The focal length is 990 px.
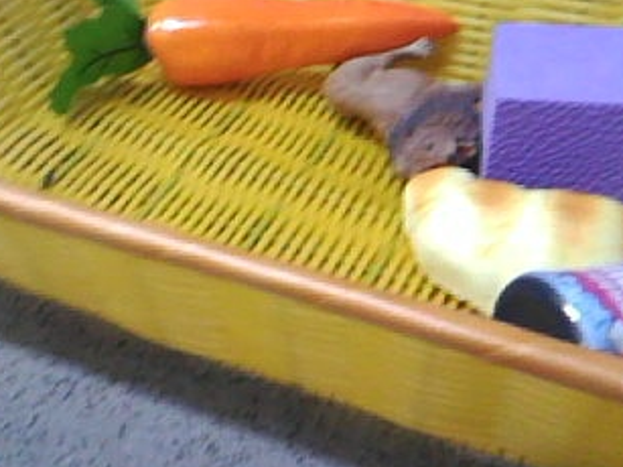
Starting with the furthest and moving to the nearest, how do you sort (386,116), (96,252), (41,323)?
(386,116) > (41,323) > (96,252)

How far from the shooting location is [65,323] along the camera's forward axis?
0.335 m

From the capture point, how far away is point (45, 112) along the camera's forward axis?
43.9 centimetres

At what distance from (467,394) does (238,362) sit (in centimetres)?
7.9

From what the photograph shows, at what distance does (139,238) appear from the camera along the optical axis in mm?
256

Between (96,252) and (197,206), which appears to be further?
(197,206)

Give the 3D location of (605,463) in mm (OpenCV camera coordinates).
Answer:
(75, 59, 257)

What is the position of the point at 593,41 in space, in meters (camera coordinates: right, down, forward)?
(0.108, -0.073, 0.394)

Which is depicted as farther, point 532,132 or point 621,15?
point 621,15

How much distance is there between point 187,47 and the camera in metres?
0.450

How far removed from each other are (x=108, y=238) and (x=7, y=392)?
0.258 ft

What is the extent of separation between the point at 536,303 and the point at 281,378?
0.079m

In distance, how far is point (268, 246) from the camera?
0.376 meters

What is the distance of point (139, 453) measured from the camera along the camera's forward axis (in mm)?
289

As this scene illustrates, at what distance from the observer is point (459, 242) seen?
33.7 cm

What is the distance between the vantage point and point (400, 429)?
0.306m

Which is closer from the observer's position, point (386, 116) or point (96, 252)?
point (96, 252)

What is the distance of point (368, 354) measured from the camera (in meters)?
0.260

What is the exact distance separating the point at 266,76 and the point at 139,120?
0.071 meters

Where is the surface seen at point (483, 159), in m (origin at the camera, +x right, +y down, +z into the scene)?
(0.066, -0.028, 0.386)

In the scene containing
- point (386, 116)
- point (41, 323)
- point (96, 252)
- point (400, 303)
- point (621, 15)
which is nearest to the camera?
point (400, 303)

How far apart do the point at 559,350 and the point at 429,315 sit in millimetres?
30

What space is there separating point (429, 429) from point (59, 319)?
13.4 cm
